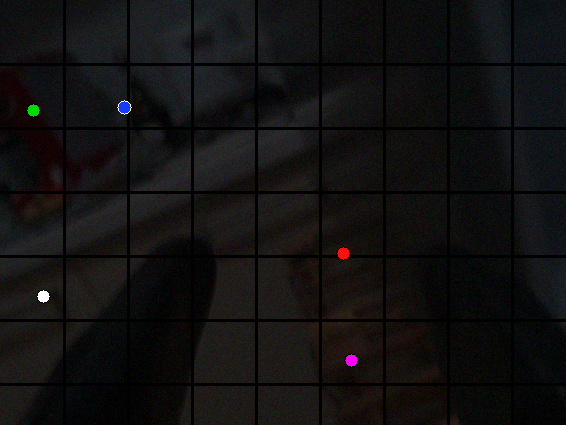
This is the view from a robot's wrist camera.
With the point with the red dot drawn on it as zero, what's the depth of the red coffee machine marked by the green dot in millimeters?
~288 mm
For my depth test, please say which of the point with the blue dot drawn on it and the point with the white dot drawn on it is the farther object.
the point with the blue dot drawn on it
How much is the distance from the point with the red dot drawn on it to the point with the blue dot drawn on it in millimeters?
~752 mm
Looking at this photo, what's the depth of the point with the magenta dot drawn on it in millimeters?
~355 mm
